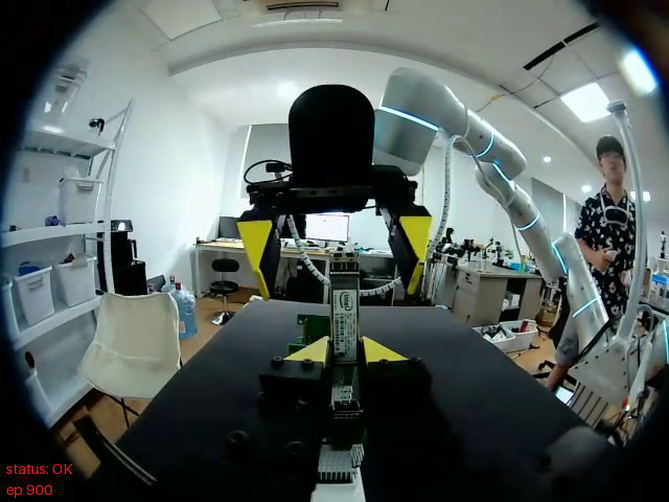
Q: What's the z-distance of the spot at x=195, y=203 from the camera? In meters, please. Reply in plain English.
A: 2.28 metres or so.
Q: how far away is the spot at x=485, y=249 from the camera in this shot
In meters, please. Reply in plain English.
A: It's about 2.61 metres away.
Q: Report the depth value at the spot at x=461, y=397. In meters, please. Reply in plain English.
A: About 0.28 metres from the camera.
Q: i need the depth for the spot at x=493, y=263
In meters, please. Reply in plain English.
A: 2.54 metres from the camera.
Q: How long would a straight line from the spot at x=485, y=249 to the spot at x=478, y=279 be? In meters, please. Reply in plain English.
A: 1.23 metres or so.
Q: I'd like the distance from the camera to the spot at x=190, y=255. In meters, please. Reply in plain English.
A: 2.30 metres from the camera.
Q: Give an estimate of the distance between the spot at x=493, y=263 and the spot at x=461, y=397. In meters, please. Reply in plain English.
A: That's roughly 2.94 metres.
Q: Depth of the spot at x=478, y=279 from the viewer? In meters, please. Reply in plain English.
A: The spot at x=478, y=279 sits about 1.70 metres away.
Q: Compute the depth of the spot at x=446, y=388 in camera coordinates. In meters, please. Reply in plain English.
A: Depth: 0.31 metres.
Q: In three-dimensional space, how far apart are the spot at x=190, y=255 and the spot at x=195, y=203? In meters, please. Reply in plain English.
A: I'd say 0.67 metres.
